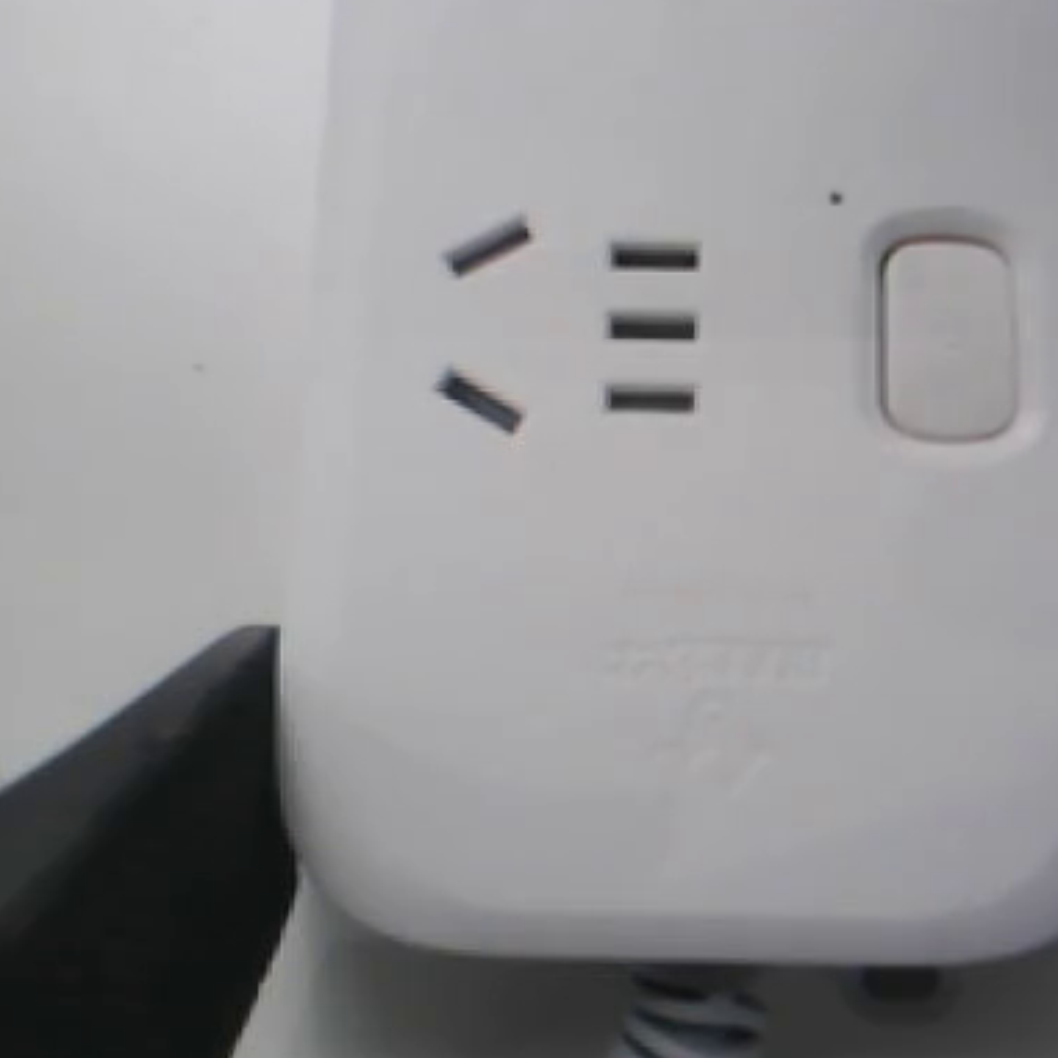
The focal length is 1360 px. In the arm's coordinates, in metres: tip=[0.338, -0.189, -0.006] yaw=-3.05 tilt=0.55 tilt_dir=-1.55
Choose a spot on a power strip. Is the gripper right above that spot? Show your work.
Power strip: at (703, 501)
Spot straight below the gripper: (716, 774)
Offset right in the picture ≈ -0.002 m
Offset up in the picture ≈ 0.022 m
Picture right, in the arm's axes = (cos(yaw), sin(yaw)) = (cos(-3.05), sin(-3.05)) = (-0.996, -0.091)
Picture up, in the arm's axes = (-sin(yaw), cos(yaw)) = (0.091, -0.996)
Move = offset right × picture right + offset up × picture up = -0.002 × (-0.996, -0.091) + 0.022 × (0.091, -0.996) = (0.004, -0.022) m
New position = tip + move = (0.338, -0.189) + (0.004, -0.022) = (0.342, -0.211) m
Length of the move = √(0.004² + (-0.022)²) = 0.022 m
Lined up (within 0.02 m)? 0.022 ≥ 0.02, so no
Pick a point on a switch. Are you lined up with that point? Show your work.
Switch: at (948, 337)
Spot straight below the gripper: (716, 774)
Offset right in the picture ≈ 0.018 m
Offset up in the picture ≈ 0.036 m
Picture right, in the arm's axes = (cos(yaw), sin(yaw)) = (cos(-3.05), sin(-3.05)) = (-0.996, -0.091)
Picture up, in the arm's axes = (-sin(yaw), cos(yaw)) = (0.091, -0.996)
Move = offset right × picture right + offset up × picture up = 0.018 × (-0.996, -0.091) + 0.036 × (0.091, -0.996) = (-0.015, -0.037) m
New position = tip + move = (0.338, -0.189) + (-0.015, -0.037) = (0.323, -0.226) m
Length of the move = √((-0.015)² + (-0.037)²) = 0.040 m
Lined up (within 0.02 m)? 0.040 ≥ 0.02, so no
